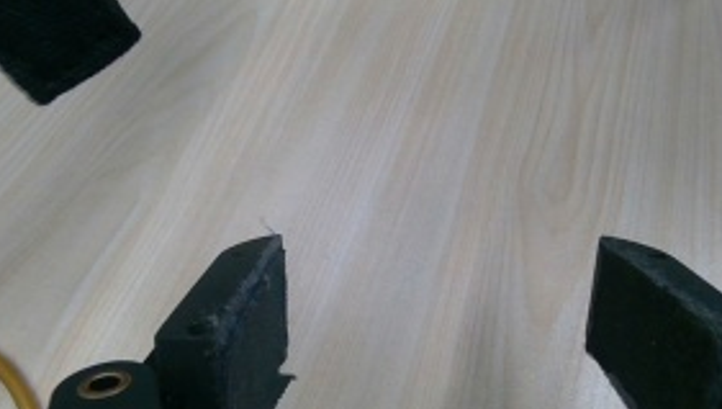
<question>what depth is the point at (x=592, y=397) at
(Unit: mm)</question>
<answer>157 mm, roughly.</answer>
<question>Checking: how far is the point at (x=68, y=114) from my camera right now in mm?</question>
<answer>It's about 266 mm away.</answer>
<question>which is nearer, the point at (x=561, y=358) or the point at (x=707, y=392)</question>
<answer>Going with the point at (x=707, y=392).</answer>
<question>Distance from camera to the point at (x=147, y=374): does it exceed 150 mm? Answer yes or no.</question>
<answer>no</answer>
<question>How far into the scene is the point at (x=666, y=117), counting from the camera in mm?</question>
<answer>Around 222 mm.</answer>
